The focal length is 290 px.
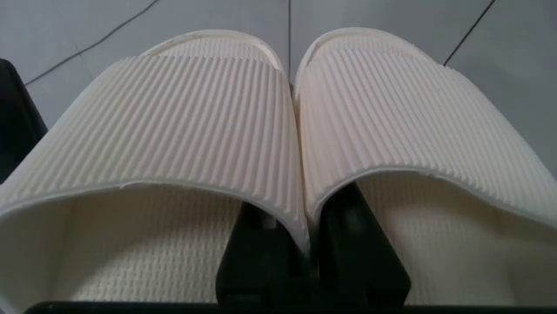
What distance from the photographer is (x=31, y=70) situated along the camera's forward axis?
93.0 centimetres

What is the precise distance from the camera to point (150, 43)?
894 mm

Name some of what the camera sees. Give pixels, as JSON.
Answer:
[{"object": "white slippers", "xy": [200, 113]}]
